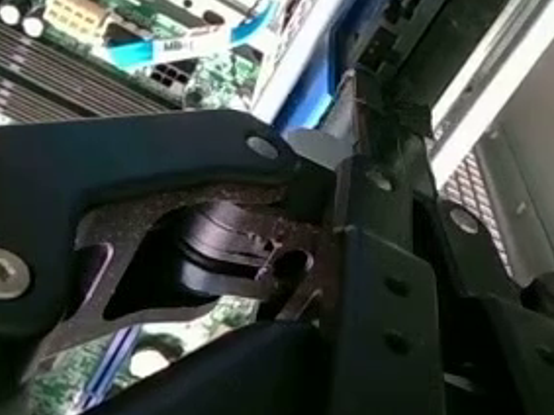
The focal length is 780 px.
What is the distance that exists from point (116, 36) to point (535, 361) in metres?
0.24

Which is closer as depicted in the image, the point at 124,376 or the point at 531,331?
the point at 531,331

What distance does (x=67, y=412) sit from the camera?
410 millimetres

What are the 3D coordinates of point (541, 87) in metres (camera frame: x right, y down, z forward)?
(0.100, -0.046, 0.285)

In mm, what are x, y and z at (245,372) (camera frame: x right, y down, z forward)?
(-3, 17, 80)

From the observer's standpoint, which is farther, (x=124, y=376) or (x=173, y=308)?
(x=124, y=376)

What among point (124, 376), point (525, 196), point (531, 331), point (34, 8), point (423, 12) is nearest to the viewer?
point (531, 331)

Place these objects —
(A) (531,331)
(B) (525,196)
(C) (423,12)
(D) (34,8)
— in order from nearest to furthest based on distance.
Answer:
(A) (531,331)
(C) (423,12)
(B) (525,196)
(D) (34,8)

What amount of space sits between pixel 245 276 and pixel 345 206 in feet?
0.06

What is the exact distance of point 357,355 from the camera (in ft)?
0.26

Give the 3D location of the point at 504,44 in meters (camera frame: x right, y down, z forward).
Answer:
(0.046, -0.033, 0.152)

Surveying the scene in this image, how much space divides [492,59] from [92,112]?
0.660 feet

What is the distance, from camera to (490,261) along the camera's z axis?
0.12 metres

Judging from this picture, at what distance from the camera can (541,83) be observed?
0.944 ft

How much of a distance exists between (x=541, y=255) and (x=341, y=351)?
0.520 feet

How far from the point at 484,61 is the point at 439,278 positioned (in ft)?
0.20

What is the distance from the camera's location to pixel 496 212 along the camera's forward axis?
0.25m

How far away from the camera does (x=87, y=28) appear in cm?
29.1

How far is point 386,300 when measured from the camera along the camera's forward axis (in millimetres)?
88

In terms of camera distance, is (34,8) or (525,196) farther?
(34,8)

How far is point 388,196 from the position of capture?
0.12m

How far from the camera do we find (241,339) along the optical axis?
0.279 ft
